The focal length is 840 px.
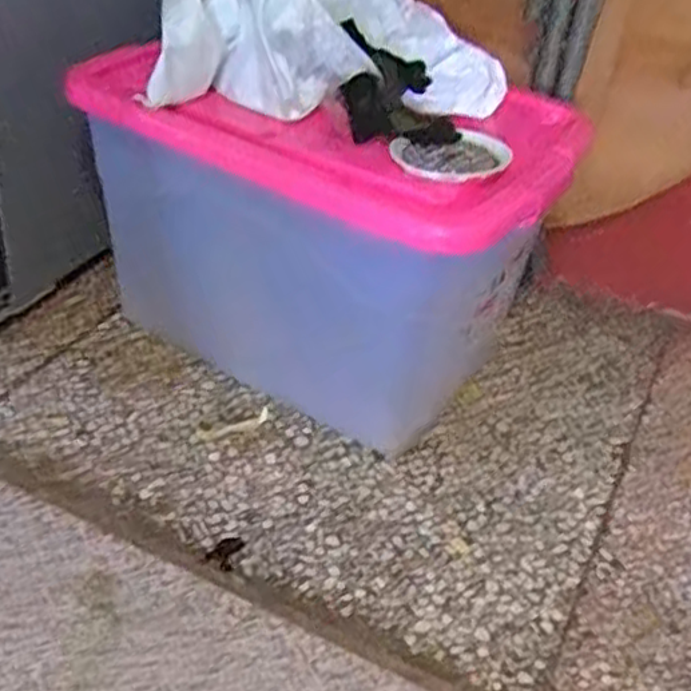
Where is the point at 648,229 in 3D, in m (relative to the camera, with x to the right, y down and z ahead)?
(0.526, -0.202, 1.465)

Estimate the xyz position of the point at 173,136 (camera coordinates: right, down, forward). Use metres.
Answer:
(-0.217, -0.262, 1.049)

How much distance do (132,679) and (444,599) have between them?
1.181 feet

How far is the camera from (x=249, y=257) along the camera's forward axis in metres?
1.171

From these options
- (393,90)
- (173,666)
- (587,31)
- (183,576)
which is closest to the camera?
(173,666)

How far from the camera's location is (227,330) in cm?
126.5

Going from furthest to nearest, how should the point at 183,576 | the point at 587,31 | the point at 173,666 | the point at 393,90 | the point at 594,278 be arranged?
1. the point at 594,278
2. the point at 587,31
3. the point at 393,90
4. the point at 183,576
5. the point at 173,666

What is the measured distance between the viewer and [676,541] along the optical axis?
1.100 m

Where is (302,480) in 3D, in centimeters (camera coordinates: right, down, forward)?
(-5.6, 17.7, 110.9)

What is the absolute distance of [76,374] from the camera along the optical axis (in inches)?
47.50

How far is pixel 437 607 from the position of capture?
0.984m

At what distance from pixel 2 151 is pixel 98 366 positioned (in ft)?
1.063

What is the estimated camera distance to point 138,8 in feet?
3.251

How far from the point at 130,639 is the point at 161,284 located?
1.804ft

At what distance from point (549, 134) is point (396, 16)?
0.329 m

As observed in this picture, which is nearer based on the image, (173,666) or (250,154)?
(173,666)

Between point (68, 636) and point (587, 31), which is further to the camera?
point (587, 31)

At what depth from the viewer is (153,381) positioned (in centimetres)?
122.1

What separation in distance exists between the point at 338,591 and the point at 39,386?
516 millimetres

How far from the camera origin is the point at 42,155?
1.150 metres

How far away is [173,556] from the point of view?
994 millimetres

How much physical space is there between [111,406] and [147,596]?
0.320 m

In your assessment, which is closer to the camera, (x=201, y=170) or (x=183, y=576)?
(x=183, y=576)
